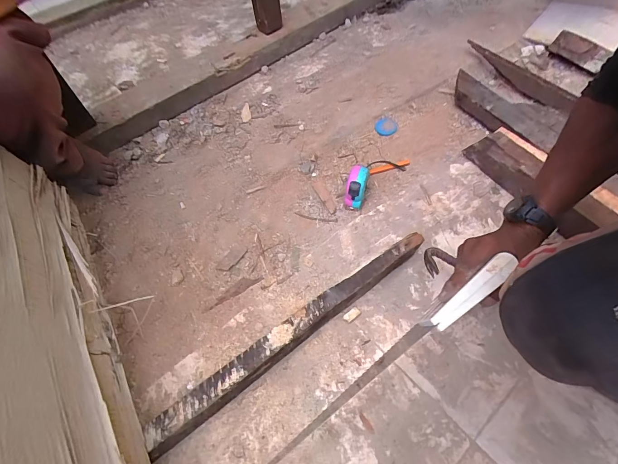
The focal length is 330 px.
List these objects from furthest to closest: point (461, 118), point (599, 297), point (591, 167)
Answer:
point (461, 118)
point (591, 167)
point (599, 297)

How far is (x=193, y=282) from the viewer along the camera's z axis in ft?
2.15

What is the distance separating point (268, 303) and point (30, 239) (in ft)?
1.23

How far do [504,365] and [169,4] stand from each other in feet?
5.20

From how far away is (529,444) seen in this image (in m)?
0.47

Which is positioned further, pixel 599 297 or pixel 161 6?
pixel 161 6

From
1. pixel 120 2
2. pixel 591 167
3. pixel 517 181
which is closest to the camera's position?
pixel 591 167

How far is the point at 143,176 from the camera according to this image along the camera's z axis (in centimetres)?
81.0

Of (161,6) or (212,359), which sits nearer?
(212,359)

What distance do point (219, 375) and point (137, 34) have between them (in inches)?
49.12

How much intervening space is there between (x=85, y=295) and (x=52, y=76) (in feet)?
1.25

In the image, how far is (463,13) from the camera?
3.610ft

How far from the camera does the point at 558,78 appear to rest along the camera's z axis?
886 millimetres

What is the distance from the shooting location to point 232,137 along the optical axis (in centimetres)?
85.1

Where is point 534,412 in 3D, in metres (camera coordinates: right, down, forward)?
(0.337, 0.268, 0.494)

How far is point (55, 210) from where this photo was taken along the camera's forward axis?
576mm

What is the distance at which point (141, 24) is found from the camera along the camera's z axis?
1.23m

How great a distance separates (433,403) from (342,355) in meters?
0.16

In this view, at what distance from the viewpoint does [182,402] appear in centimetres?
48.0

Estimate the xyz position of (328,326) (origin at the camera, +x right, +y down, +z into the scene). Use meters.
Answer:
(0.035, 0.166, 0.584)

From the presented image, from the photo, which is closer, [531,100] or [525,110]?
[525,110]

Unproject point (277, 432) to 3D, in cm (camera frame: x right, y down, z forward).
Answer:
(-4.9, 30.6, 50.5)

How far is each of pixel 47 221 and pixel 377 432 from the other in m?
0.62
